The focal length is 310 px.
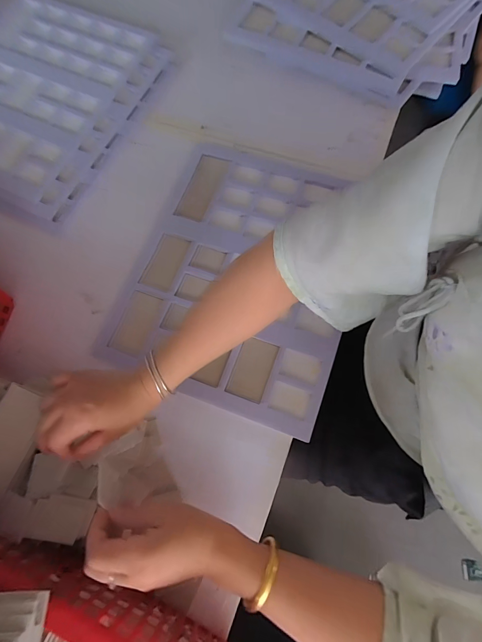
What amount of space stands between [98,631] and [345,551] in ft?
3.511

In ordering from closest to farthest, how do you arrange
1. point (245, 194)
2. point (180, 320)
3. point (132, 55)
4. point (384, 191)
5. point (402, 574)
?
1. point (384, 191)
2. point (402, 574)
3. point (180, 320)
4. point (245, 194)
5. point (132, 55)

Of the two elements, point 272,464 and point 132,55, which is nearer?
point 272,464

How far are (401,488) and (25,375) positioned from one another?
22.48 inches

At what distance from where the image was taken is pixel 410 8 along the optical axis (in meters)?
0.542

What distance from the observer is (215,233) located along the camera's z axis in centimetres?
52.9

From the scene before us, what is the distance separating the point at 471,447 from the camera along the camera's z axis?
22.3 centimetres

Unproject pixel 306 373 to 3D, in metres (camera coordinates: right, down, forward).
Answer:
(0.095, 0.076, 0.458)

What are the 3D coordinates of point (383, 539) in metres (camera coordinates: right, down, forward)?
(0.487, 0.747, 1.072)

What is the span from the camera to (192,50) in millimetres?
637

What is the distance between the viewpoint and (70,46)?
63.2cm

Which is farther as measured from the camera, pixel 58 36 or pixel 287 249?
pixel 58 36

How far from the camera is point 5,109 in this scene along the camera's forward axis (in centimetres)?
58.3

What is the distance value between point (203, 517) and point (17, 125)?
0.712 meters

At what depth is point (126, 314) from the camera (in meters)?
0.504

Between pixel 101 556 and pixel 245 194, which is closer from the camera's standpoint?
pixel 101 556

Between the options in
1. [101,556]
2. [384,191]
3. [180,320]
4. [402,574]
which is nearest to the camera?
[384,191]

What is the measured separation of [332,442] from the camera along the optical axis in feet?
1.629

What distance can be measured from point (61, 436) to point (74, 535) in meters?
0.139

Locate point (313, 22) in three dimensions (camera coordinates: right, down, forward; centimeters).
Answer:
(13.2, -54.3, 57.1)

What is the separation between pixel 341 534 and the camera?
1.097m

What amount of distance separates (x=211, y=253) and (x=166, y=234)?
9.1 cm

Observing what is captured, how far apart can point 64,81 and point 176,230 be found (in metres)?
0.385
